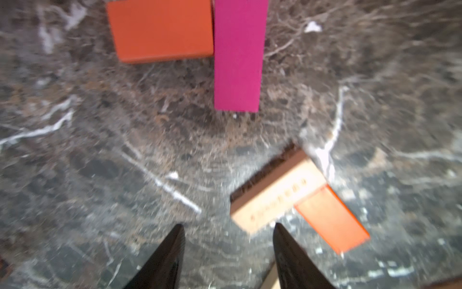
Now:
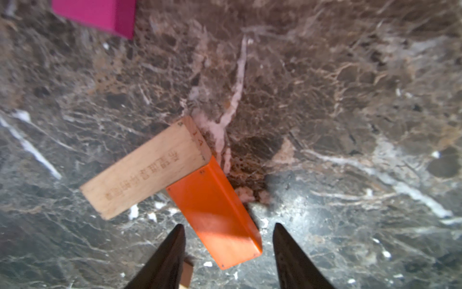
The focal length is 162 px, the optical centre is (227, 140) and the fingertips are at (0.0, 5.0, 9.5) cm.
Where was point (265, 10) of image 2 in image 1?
[356, 65]
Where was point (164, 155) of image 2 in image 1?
[296, 183]
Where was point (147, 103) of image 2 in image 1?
[267, 147]
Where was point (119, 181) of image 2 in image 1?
[261, 207]
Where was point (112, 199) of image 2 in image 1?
[255, 220]
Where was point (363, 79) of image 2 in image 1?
[439, 94]
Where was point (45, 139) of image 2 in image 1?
[189, 187]
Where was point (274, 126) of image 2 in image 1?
[368, 141]
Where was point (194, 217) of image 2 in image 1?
[316, 220]
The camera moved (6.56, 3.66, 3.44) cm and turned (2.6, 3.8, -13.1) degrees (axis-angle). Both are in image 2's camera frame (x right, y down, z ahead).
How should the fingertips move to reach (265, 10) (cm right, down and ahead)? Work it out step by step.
Match in image 1: (356, 65)
Lens distortion: small
Corrected for the turn = (356, 65) rotated by (-2.6, -3.8, 13.1) degrees = (349, 105)
Disparity in y = 105 - 10 = 95 px
Pixels from centre = 105 - 140 = -35 px
Depth = (focal length · move down - pixels from centre · move ahead) / disparity = (162 · 3.66 - (-35) · 3.44) / 95 = (592.92 - (-120.4)) / 95 = 713.32 / 95 = 7.5 cm
Right of the camera ≈ 1.8 cm
Down from the camera ≈ -5.6 cm
From the fingertips = (right, down, depth) - fingertips = (1.8, -5.6, 7.5) - (0.0, 5.0, 9.5) = (1.8, -10.6, -2.0) cm
If I closed now, would that point be between the fingertips? no
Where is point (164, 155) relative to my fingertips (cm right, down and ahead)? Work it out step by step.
Match in image 1: (296, 183)
Lens distortion: small
Corrected for the turn = (296, 183) rotated by (-2.6, -3.8, 13.1) degrees = (273, 203)
Disparity in x = 273 - 164 = 109 px
Pixels from centre = 273 - 227 = 46 px
Depth = (focal length · move right - pixels from centre · move ahead) / disparity = (162 · 6.56 - 46 · 3.44) / 109 = (1062.72 - 158.24) / 109 = 904.48 / 109 = 8.3 cm
Right of the camera = (x - centre x) · depth / focal length = (164 - 227) · 8.3 / 162 = -3.2 cm
Down from the camera = (y - centre y) · depth / focal length = (155 - 140) · 8.3 / 162 = 0.8 cm
From the fingertips = (right, down, depth) - fingertips = (-3.2, 0.8, 8.3) - (0.0, 5.0, 9.5) = (-3.2, -4.2, -1.2) cm
If I closed now, would that point be between the fingertips? no
